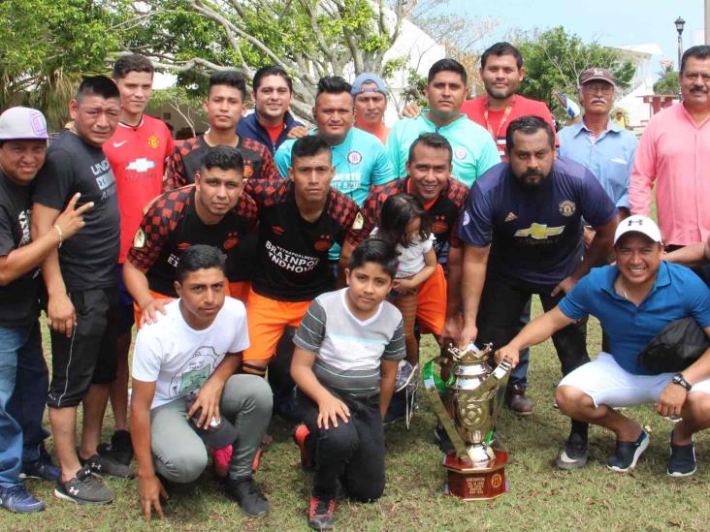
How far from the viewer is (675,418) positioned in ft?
16.3

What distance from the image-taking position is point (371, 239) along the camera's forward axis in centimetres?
424

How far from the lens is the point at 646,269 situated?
13.9ft

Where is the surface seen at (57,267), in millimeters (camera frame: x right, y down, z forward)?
(-1595, 10, 4059)

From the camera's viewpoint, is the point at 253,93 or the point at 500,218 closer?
the point at 500,218

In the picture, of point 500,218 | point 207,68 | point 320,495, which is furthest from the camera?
point 207,68

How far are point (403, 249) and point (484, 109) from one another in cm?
176

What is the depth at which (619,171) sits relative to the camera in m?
5.60

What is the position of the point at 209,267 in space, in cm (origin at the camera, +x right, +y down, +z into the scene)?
(-75, 1, 390)

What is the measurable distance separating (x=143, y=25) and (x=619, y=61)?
126 feet

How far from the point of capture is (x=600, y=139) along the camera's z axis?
565 centimetres

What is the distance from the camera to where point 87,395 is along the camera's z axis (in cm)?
459

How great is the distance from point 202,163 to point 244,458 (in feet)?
5.54

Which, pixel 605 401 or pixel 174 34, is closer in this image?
pixel 605 401

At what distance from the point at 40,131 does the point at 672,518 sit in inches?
152

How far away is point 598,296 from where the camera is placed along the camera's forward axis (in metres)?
4.45

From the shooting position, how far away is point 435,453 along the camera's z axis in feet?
16.0

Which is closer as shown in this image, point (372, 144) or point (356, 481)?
point (356, 481)

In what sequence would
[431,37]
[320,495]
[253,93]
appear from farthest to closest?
[431,37]
[253,93]
[320,495]

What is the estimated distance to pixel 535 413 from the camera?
556 cm

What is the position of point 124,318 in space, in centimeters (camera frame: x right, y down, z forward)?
(-149, 34, 490)

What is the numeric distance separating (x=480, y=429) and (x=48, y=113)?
19747 mm

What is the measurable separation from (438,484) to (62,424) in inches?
85.4
